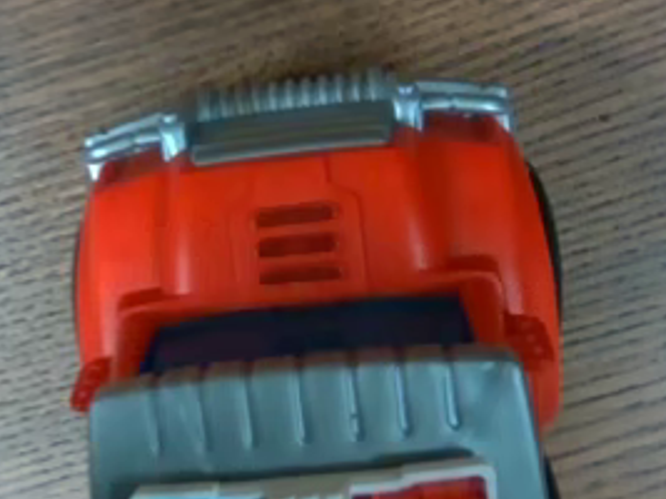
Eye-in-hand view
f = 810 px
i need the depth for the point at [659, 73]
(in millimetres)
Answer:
128
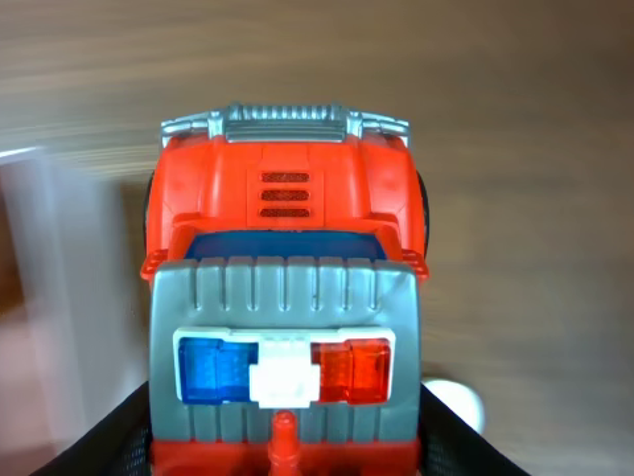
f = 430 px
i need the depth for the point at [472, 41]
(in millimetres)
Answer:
301
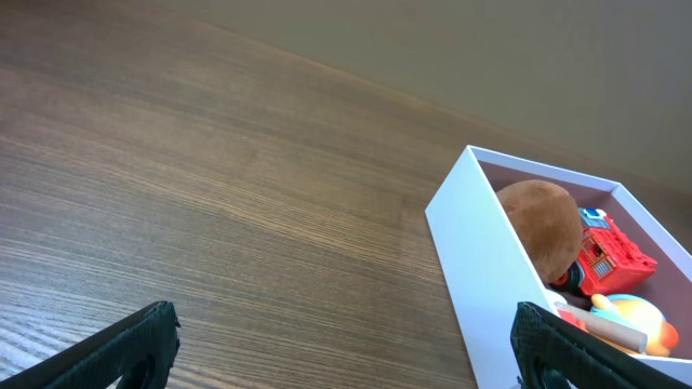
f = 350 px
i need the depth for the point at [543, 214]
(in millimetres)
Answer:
301
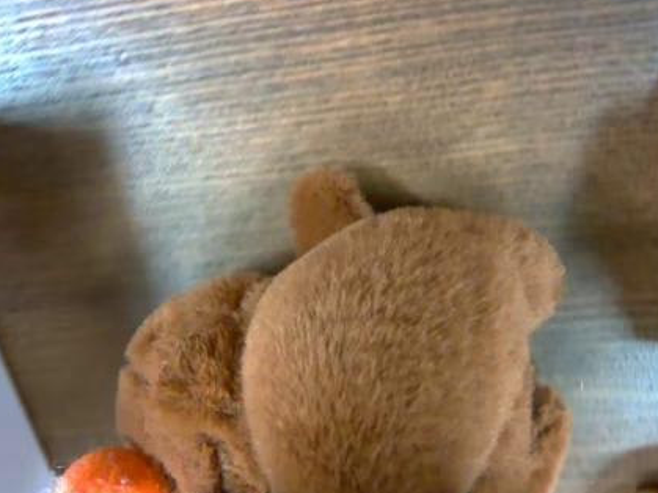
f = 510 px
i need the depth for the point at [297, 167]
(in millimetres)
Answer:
135
